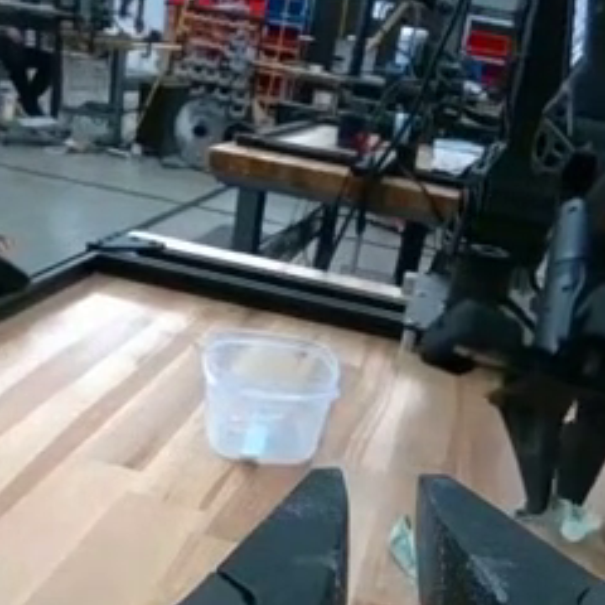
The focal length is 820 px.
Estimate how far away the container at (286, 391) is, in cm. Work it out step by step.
Real span ≈ 7.6 cm
Edges: (206, 392), (331, 405)
Span in the image = sqrt((331 - 206)^2 + (405 - 392)^2) = 126 px
Distance = focal length * real span / span in the image = 820 * 7.6 / 126 = 49.5 cm
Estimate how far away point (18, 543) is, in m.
0.390
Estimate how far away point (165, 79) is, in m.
4.734
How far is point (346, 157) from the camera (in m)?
1.908
